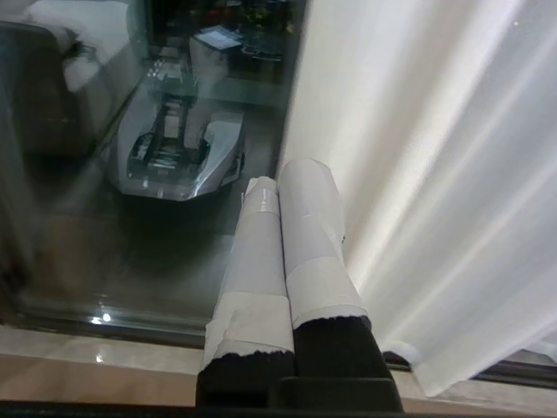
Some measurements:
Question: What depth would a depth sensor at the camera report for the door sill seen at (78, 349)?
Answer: 1110 millimeters.

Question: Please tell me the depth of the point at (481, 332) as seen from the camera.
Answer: Depth: 1068 millimeters.

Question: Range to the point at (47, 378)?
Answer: Estimated at 1041 millimeters.

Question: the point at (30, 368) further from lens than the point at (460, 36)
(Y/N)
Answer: Y

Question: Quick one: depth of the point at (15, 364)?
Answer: Close to 1052 millimeters.

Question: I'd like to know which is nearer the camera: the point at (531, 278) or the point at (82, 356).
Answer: The nearer one is the point at (531, 278).

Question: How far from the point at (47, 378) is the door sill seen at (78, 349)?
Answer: Estimated: 110 millimeters.

